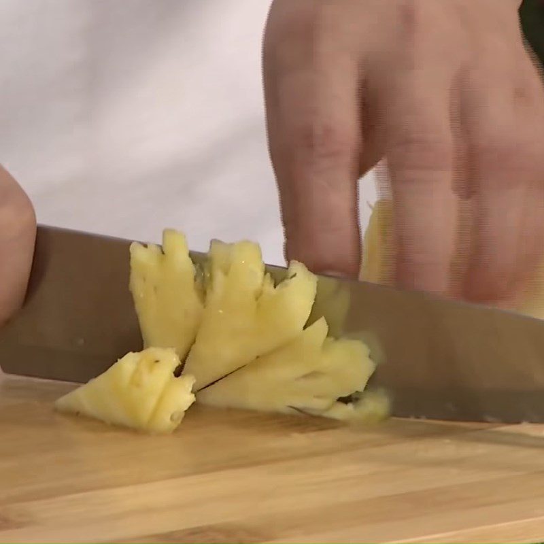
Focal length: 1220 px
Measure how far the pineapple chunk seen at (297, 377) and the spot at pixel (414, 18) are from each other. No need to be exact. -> They're about 115 mm apart.
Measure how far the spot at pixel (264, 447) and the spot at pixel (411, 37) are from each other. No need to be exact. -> They're about 130 mm apart.
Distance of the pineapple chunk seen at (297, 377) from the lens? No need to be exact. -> Maybe 334 mm.
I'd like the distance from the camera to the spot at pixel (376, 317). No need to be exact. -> Close to 337 mm.
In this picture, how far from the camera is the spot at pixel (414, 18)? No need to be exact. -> Estimated at 364 mm.
